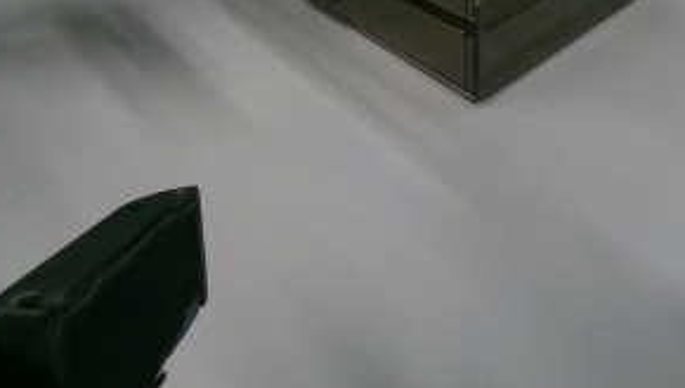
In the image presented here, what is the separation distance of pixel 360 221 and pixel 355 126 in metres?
0.052

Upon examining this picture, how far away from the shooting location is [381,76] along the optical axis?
245 mm

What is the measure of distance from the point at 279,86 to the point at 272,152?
0.046 meters

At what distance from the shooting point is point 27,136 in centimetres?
27.0

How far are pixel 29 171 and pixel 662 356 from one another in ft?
0.871

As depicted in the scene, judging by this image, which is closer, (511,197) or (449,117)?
(511,197)

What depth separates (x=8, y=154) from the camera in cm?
26.2

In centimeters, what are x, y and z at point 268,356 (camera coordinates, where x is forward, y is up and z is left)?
(16.6, -5.0, 2.3)

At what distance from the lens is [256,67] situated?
270 millimetres

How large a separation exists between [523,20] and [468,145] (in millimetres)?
57

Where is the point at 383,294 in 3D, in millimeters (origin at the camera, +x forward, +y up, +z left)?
(171, -33, -14)

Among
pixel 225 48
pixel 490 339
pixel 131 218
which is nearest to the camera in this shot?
pixel 131 218

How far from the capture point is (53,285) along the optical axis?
0.061 meters

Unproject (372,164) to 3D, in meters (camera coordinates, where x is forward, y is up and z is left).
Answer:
(0.209, 0.012, -0.012)

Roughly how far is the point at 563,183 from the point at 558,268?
37 mm

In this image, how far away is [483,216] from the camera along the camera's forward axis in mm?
182

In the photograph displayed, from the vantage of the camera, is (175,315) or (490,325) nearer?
(175,315)

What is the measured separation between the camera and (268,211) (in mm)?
205

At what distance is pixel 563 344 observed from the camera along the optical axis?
0.484 feet

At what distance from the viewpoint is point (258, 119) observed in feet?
0.794

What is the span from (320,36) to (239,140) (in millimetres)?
82

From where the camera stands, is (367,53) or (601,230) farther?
(367,53)

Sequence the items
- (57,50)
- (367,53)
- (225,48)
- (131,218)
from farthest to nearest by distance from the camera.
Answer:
(57,50), (225,48), (367,53), (131,218)
